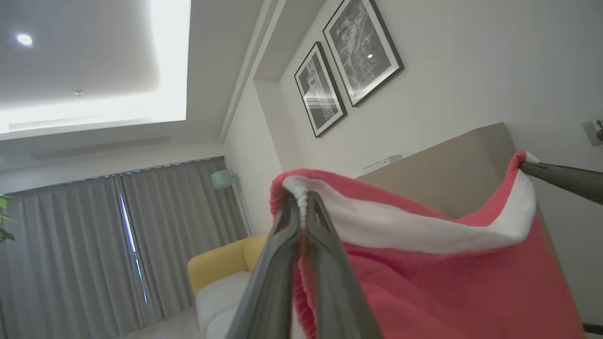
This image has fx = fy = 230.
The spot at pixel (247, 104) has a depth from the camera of 2451 millimeters.
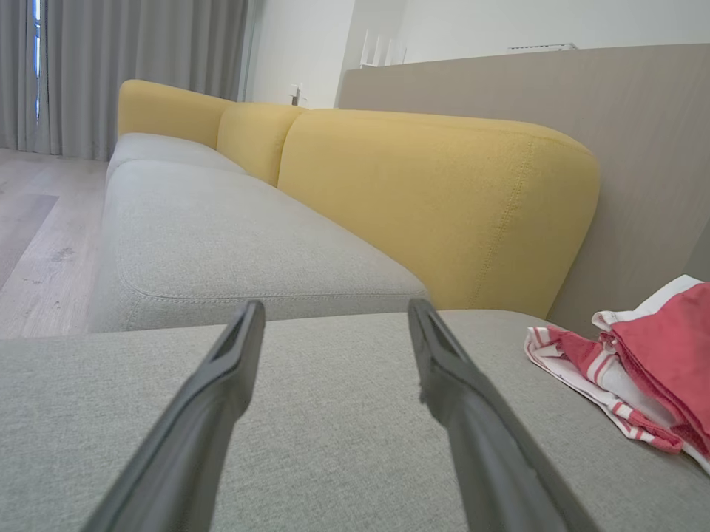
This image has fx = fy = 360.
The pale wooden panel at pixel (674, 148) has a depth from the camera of 712 millimeters.
